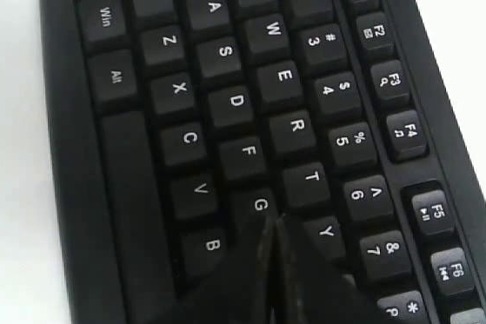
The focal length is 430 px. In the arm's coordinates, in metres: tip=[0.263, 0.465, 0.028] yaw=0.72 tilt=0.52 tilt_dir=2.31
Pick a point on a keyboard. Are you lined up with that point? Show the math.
Keyboard: at (226, 90)
Going straight down, the gripper lands at: (272, 262)
Offset right in the picture ≈ -0.017 m
Offset up in the picture ≈ 0.059 m
Picture right, in the arm's axes = (cos(yaw), sin(yaw)) = (cos(0.72), sin(0.72)) = (0.752, 0.659)
Picture up, in the arm's axes = (-sin(yaw), cos(yaw)) = (-0.659, 0.752)
Move = offset right × picture right + offset up × picture up = -0.017 × (0.752, 0.659) + 0.059 × (-0.659, 0.752) = (-0.052, 0.033) m
Target = tip + move = (0.263, 0.465) + (-0.052, 0.033) = (0.211, 0.498) m
Length of the move = √((-0.052)² + 0.033²) = 0.062 m
Lined up (within 0.02 m)? 0.062 ≥ 0.02, so no
